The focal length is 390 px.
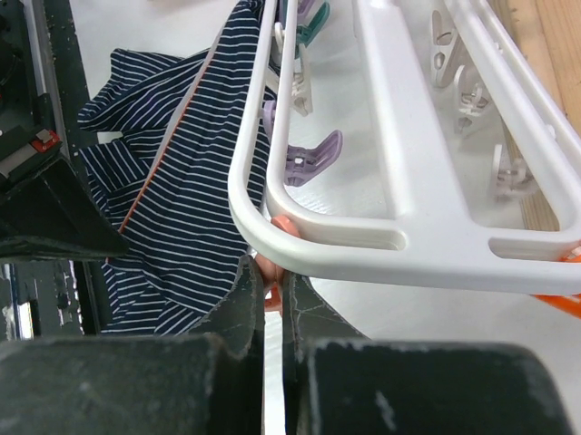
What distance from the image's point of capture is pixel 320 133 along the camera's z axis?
1.036ft

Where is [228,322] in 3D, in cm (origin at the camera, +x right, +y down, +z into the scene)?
(-1.3, 2.2, 8.4)

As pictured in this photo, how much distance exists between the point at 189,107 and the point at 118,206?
0.343ft

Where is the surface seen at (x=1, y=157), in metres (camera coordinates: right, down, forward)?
(-0.152, -0.032, 0.201)

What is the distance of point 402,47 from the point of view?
16.5cm

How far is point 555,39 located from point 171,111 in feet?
1.006

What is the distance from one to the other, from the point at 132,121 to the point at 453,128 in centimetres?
27.2

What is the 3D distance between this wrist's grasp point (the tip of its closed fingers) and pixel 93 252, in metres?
0.162

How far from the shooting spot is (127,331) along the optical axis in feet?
0.982

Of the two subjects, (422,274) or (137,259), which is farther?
(137,259)

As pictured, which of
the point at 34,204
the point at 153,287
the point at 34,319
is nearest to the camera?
the point at 34,204

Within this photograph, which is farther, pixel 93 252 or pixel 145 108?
pixel 145 108

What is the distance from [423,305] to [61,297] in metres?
0.289

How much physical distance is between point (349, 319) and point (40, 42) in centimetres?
43.4

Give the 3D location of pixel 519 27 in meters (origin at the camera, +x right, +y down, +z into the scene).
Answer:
(0.144, -0.120, 0.249)

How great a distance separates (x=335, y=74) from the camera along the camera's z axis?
1.075 ft

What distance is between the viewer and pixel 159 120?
346 millimetres

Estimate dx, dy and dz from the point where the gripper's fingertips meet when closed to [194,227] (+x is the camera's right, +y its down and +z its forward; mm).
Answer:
(-69, -10, 156)

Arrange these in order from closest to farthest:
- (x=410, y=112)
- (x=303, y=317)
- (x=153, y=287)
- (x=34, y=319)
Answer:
(x=303, y=317)
(x=410, y=112)
(x=153, y=287)
(x=34, y=319)

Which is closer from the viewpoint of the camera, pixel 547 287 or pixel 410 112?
pixel 547 287

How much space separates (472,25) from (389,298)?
170mm

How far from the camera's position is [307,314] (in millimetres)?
89

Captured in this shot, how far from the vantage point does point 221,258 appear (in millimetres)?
294

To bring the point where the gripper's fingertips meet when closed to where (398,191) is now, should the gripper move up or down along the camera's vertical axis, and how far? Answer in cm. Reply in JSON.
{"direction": "up", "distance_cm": 2.6}

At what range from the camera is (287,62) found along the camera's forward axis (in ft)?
0.544

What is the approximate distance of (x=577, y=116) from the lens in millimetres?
272

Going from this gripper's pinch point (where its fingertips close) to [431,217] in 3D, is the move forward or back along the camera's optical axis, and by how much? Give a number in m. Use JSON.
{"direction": "back", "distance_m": 0.028}
